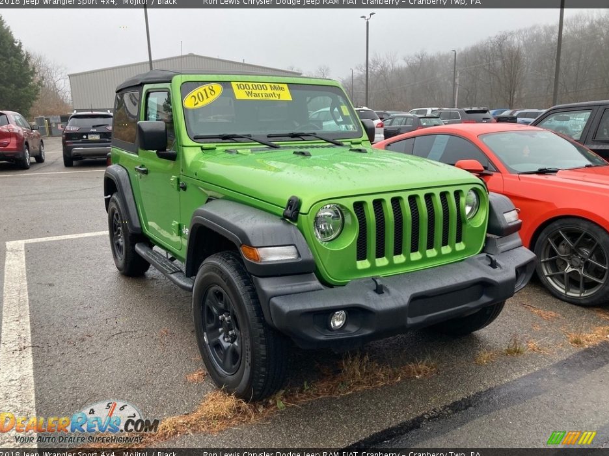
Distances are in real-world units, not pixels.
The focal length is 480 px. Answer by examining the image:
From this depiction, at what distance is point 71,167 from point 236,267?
580 inches

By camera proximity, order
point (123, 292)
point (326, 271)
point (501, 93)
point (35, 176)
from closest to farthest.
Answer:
point (326, 271)
point (123, 292)
point (35, 176)
point (501, 93)

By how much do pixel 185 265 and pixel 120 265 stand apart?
2234mm

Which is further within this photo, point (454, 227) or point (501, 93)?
point (501, 93)

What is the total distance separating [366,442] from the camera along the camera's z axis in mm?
2519

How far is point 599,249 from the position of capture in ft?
13.3

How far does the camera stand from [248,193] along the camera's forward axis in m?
2.82

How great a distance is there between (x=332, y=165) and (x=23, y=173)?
13723mm

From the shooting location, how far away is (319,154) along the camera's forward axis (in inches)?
136

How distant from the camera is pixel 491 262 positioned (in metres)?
2.91

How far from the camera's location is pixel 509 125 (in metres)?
5.56

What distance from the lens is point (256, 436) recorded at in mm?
2555

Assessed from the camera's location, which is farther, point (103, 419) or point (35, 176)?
point (35, 176)

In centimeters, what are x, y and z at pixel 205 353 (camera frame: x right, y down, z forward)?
(-63, 80, 305)

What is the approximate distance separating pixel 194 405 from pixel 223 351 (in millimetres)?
351

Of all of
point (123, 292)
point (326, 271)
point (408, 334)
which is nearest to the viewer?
point (326, 271)

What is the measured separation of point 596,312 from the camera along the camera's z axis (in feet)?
13.5

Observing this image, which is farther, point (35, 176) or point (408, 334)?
point (35, 176)

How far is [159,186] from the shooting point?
12.9ft

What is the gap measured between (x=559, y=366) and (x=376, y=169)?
1.87 metres

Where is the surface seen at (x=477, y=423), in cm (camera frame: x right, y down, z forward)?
(96, 109, 267)

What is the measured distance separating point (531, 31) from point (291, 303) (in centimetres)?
6063

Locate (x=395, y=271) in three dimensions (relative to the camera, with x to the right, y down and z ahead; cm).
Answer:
(51, 24, 271)
